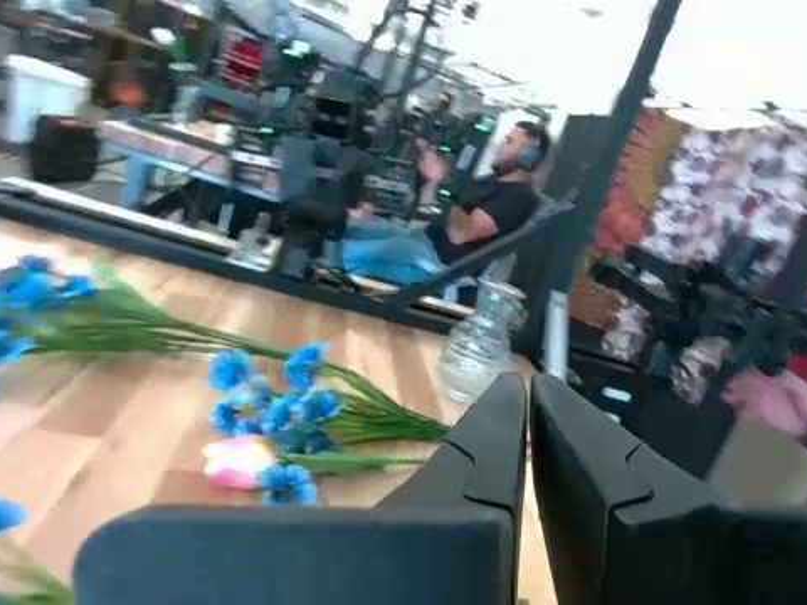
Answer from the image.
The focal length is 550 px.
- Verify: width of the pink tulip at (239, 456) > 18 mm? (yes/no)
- yes
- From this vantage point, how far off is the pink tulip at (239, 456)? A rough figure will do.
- 37 cm
